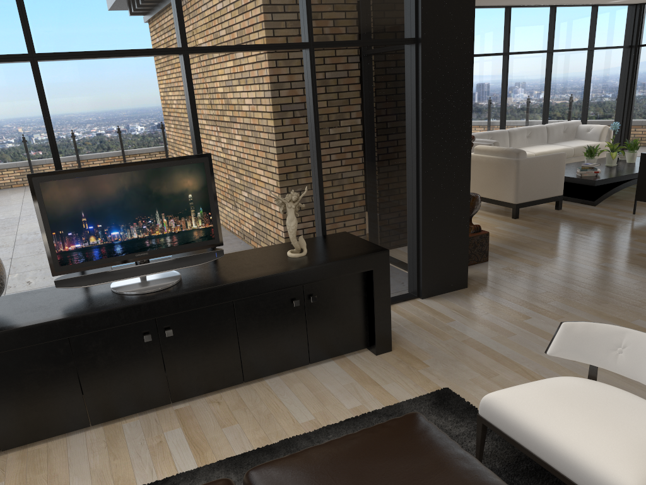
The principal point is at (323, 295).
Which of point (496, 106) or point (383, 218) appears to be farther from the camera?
point (496, 106)

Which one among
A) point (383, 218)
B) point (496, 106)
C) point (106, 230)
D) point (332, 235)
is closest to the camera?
point (106, 230)

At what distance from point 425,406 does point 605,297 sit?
2.27m

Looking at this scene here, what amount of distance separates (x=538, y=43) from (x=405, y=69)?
6640mm

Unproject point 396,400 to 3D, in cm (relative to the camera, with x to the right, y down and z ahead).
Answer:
(44, 62, 331)

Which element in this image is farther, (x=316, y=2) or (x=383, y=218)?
(x=383, y=218)

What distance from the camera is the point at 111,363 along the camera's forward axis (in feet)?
10.3

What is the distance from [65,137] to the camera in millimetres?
3343

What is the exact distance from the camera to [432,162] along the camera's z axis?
4403 millimetres

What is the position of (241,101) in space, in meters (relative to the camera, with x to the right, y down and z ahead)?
(-0.54, -1.30, 3.73)

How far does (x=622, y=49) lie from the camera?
10.3 metres

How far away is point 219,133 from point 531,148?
279 inches

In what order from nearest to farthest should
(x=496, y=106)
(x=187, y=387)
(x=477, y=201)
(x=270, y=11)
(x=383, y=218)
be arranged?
(x=187, y=387) < (x=270, y=11) < (x=383, y=218) < (x=477, y=201) < (x=496, y=106)

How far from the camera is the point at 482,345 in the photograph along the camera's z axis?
3903 mm

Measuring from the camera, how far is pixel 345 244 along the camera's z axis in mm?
3839

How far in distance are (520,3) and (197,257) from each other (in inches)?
311

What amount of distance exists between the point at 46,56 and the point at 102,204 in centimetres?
91

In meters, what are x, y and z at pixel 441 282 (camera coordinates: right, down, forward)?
(1.02, -0.11, 4.81)

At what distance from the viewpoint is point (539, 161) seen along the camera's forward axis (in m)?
6.99

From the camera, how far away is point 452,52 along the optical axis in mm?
4190

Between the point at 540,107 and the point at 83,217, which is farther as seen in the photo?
the point at 540,107

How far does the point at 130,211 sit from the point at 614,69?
34.3ft

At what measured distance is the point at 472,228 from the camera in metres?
5.47
